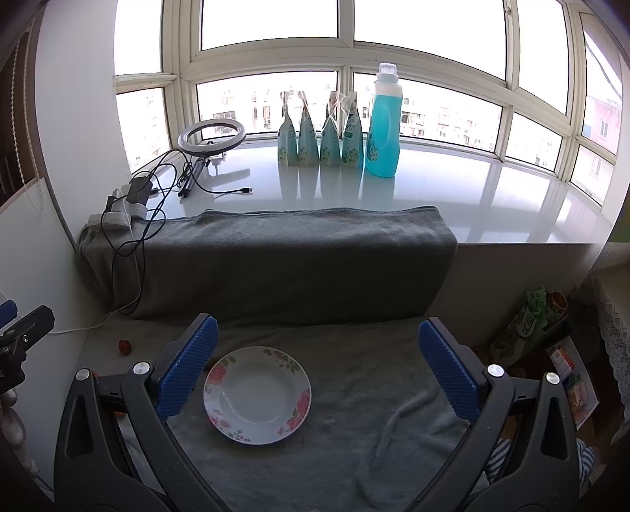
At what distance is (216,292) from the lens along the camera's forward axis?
0.427 metres

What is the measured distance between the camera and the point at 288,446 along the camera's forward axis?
0.279 metres

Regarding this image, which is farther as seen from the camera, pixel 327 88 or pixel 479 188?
pixel 327 88

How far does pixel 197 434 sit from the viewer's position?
0.276 meters

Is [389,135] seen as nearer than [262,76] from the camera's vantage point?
Yes

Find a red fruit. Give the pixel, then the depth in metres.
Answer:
(125, 346), 0.367 metres

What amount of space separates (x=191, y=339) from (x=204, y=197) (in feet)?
1.665

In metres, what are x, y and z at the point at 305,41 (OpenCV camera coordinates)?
(-0.045, -0.816, 0.692)

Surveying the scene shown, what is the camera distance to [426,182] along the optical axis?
0.609 m

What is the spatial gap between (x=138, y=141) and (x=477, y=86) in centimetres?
146.4

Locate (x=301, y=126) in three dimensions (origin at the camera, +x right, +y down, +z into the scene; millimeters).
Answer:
(-42, -340, 615)

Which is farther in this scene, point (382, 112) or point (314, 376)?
point (382, 112)

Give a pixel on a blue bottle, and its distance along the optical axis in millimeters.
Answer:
[384,122], 527 millimeters

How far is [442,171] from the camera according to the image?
2.293 ft

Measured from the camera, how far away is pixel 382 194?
53.4 cm

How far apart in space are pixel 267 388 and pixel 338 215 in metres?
0.330

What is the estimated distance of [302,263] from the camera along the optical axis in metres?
0.389

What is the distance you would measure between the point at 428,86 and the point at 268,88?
72.7cm

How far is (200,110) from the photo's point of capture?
2.965 ft
